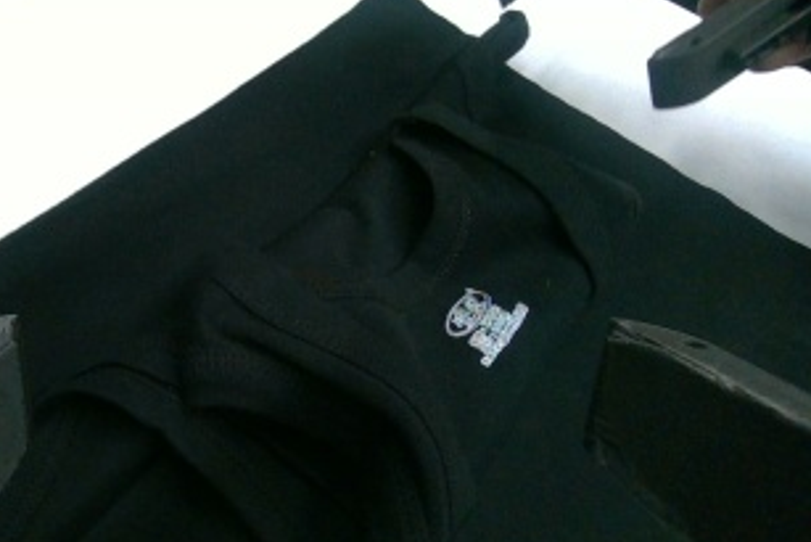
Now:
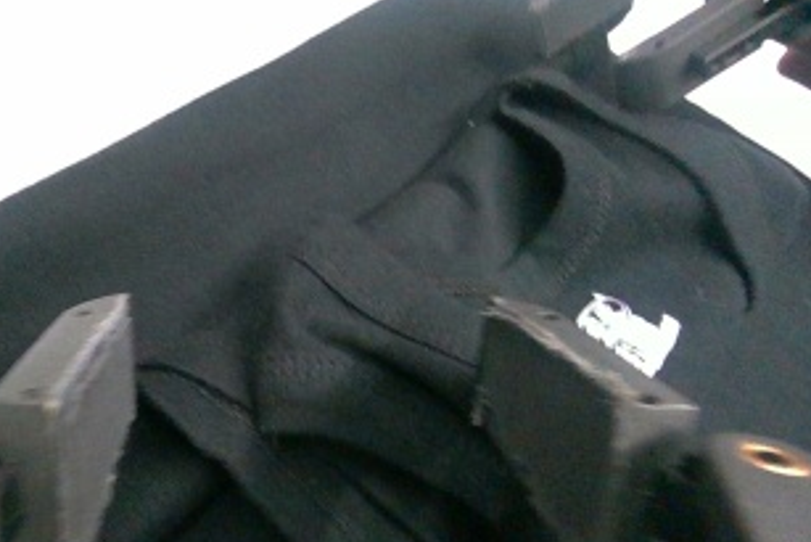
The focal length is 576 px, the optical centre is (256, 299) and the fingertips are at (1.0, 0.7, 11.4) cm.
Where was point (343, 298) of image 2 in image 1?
[246, 306]
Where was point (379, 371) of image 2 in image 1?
[269, 359]
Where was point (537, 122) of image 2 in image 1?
[418, 152]
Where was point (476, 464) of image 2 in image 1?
[348, 418]
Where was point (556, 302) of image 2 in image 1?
[434, 297]
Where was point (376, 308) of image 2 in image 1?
[269, 312]
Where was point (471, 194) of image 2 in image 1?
[364, 215]
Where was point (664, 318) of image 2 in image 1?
[517, 305]
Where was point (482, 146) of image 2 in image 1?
[376, 174]
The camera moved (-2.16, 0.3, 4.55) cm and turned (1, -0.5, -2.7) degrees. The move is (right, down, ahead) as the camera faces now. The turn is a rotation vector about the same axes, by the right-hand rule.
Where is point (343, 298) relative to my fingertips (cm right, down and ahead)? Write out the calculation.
In image 1: (246, 306)
Lens distortion: small
With the camera's turn undone = (246, 306) rotated by (-1, 0.5, 2.7) degrees = (250, 316)
Parallax in x = 250 - 343 = -93 px
Pixels from centre = 250 - 256 = -6 px
Depth = (focal length × move right - pixels from centre × move ahead) / parallax = (576 × (-2.16) - (-6) × 4.55) / (-93) = (-1244.16 - (-27.3)) / (-93) = -1216.86 / (-93) = 13.1 cm
Right of the camera = (x - centre x) × depth / focal length = (343 - 256) × 13.1 / 576 = 2.0 cm
Down from the camera = (y - centre y) × depth / focal length = (298 - 299) × 13.1 / 576 = 0.0 cm
Offset = (right, down, depth) - fingertips = (2.0, 0.0, 13.1) - (1.0, 0.7, 11.4) = (1.0, -0.7, 1.7) cm
Would closing now pinch that exact spot? no
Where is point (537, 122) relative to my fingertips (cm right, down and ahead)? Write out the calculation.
In image 1: (418, 152)
Lens distortion: small
With the camera's turn undone = (418, 152) rotated by (-1, 0.5, 2.7) degrees = (429, 170)
Parallax in x = 429 - 537 = -108 px
Pixels from centre = 429 - 256 = 173 px
Depth = (focal length × move right - pixels from centre × move ahead) / parallax = (576 × (-2.16) - 173 × 4.55) / (-108) = (-1244.16 - 787.15) / (-108) = -2031.31 / (-108) = 18.8 cm
Right of the camera = (x - centre x) × depth / focal length = (537 - 256) × 18.8 / 576 = 9.2 cm
Down from the camera = (y - centre y) × depth / focal length = (122 - 299) × 18.8 / 576 = -5.8 cm
Offset = (right, down, depth) - fingertips = (9.2, -5.8, 18.8) - (1.0, 0.7, 11.4) = (8.2, -6.5, 7.4) cm
Would closing now pinch that exact spot? no
